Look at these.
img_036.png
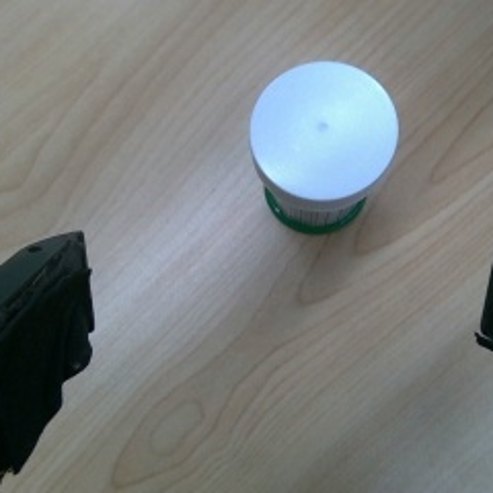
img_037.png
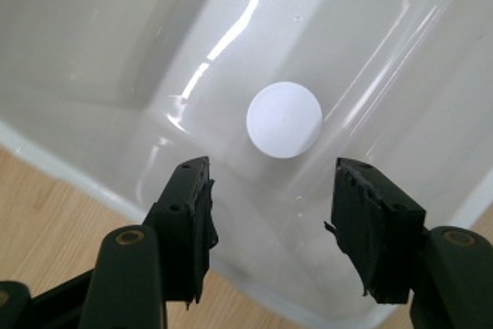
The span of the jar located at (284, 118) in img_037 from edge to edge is 4.2 centimeters.
